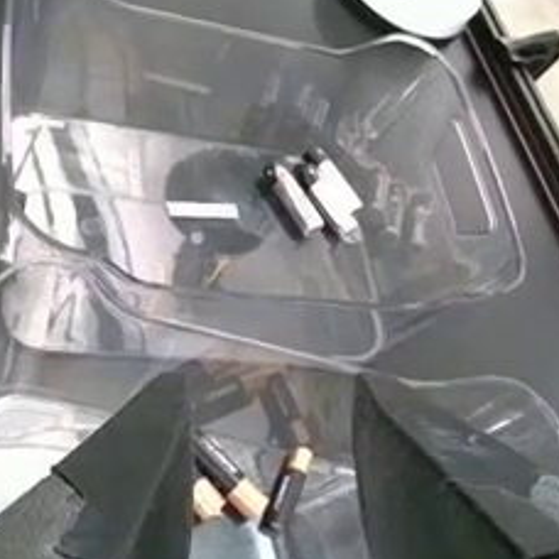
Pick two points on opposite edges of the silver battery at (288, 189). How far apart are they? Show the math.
Actual span ≈ 4.6 cm
Opposite edges: (275, 165), (313, 231)
Span in pixels = sqrt((313 - 275)^2 + (231 - 165)^2) = 76 px
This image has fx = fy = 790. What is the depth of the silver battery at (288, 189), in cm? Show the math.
Distance from the camera = focal length * actual span / span in pixels = 790 * 4.6 / 76 = 47.8 cm
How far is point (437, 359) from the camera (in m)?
0.479
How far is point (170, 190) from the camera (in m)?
0.466
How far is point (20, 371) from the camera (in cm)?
35.1
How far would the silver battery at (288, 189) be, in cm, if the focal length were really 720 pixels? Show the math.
Distance from the camera = focal length * actual span / span in pixels = 720 * 4.6 / 76 = 43.6 cm
